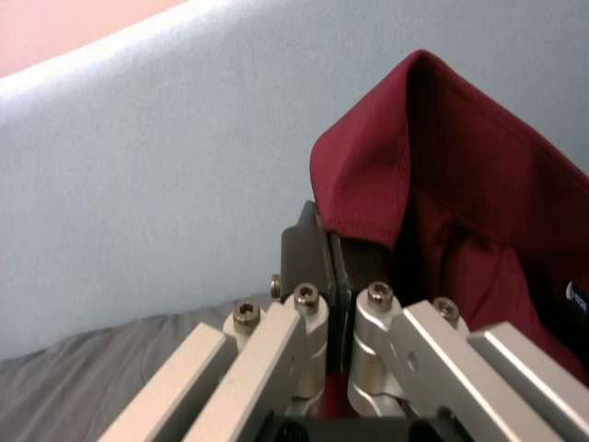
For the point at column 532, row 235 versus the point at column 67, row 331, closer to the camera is the point at column 532, row 235.
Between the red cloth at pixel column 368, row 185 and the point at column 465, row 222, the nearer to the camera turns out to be the red cloth at pixel column 368, row 185.
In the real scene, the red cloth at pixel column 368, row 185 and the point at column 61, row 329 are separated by 728 mm, point to point.
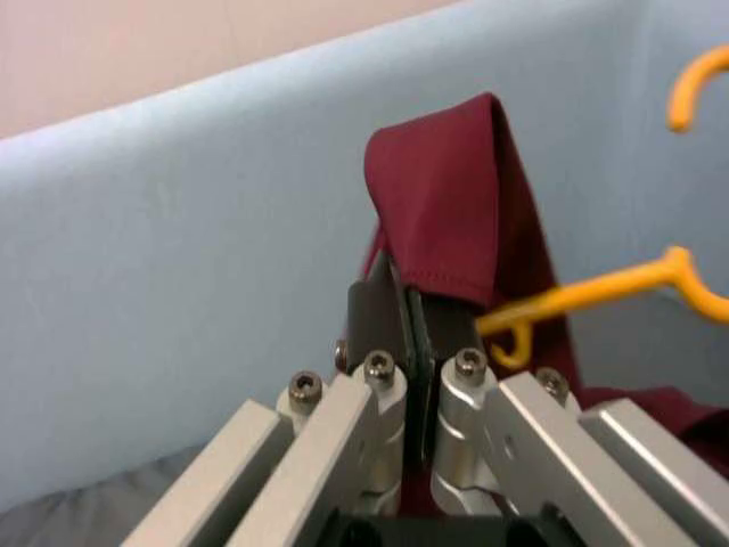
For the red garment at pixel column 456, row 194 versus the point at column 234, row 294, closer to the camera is the red garment at pixel column 456, row 194.
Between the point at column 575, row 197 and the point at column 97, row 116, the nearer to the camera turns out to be the point at column 97, row 116.
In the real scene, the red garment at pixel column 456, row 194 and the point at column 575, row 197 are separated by 543 mm, point to point.
